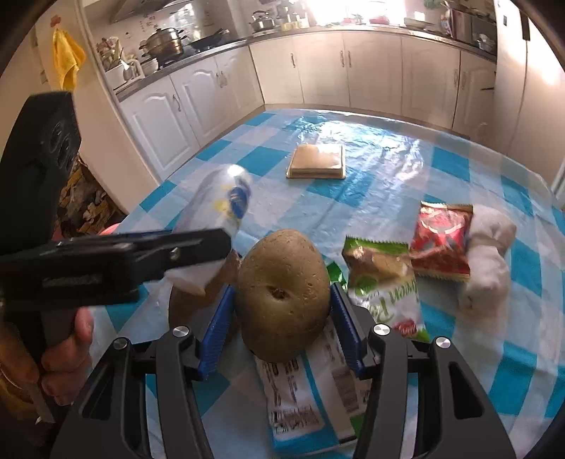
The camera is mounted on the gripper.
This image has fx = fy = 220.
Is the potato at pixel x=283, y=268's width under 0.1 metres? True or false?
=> true
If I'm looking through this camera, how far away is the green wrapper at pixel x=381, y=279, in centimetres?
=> 11.4 centimetres.
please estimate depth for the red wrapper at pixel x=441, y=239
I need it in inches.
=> Maybe 4.9 inches.
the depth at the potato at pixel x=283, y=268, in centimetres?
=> Roughly 10.8 centimetres from the viewpoint.
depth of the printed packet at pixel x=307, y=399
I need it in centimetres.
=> It's 9.0 centimetres away.
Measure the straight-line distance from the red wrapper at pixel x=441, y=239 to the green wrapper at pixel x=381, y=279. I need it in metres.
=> My estimate is 0.061 metres.
